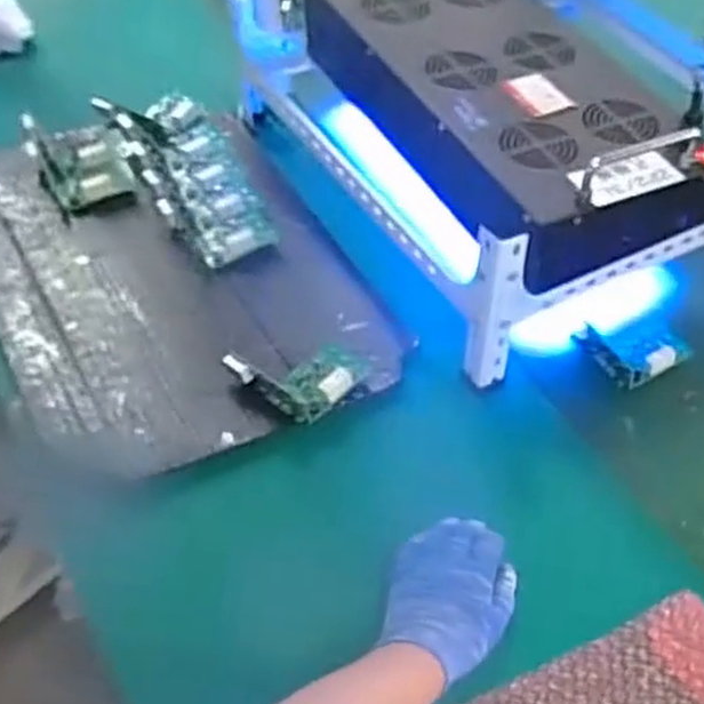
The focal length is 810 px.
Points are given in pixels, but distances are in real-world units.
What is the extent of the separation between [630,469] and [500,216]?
25.9cm

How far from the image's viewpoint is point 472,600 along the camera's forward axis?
1.886ft

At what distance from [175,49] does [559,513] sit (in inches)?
35.56

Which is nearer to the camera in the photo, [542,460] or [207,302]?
[542,460]

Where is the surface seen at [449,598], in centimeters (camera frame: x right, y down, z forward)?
(7.2, 18.3, 57.8)

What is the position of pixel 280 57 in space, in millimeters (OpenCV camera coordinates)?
(-79, -352, 1110)

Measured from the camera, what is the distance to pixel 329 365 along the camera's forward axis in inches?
30.94

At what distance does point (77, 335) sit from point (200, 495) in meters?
0.260

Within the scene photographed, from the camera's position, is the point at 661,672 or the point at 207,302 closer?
the point at 661,672

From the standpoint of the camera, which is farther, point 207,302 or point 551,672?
point 207,302

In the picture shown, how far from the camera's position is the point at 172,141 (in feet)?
3.546

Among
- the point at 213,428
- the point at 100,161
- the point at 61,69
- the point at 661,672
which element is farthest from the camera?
the point at 61,69

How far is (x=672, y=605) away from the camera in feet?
1.967

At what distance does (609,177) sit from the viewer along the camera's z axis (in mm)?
757

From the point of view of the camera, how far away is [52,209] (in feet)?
3.314

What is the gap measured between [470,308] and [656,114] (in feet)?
0.919

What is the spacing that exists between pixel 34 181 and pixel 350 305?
0.421m

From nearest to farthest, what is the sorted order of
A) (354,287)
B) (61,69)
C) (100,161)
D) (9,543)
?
(354,287), (100,161), (61,69), (9,543)

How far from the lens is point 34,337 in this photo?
850mm

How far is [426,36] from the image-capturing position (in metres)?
0.956

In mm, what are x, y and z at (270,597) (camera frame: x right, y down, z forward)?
(-65, 195, 632)

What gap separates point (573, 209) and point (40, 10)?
98.2cm

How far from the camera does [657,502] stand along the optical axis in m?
0.693
